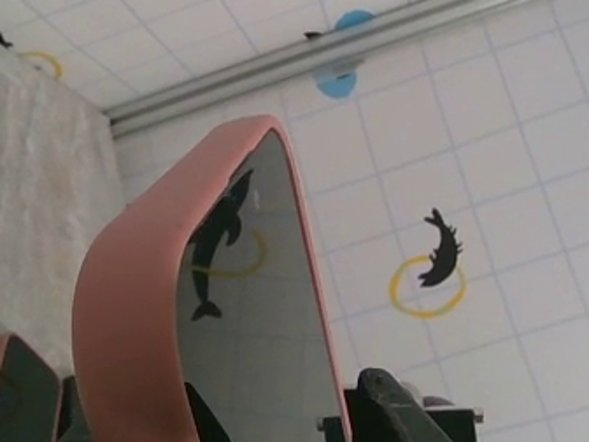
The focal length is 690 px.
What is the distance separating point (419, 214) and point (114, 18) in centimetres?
38.6

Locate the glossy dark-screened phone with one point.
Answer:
[270,344]

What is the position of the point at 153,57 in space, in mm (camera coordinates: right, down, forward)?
(-154, -179, 731)

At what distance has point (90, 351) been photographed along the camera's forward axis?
0.065 m

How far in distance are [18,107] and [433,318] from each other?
47.2cm

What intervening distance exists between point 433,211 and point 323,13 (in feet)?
0.817

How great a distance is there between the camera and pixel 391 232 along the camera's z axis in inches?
30.54

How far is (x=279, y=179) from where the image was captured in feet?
0.352

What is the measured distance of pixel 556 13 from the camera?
0.774 meters

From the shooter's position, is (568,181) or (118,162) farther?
(118,162)

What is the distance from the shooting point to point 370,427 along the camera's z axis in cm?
9.1

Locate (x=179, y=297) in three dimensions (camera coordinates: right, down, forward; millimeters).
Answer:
(-11, 7, 68)

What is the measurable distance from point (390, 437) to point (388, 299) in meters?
0.694

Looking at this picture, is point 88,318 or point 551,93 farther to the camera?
point 551,93

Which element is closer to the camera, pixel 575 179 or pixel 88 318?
pixel 88 318

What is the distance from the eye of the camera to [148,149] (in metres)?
0.840

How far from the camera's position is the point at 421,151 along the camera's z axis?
0.781 meters

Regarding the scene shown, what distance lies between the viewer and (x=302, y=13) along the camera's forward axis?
73.1cm
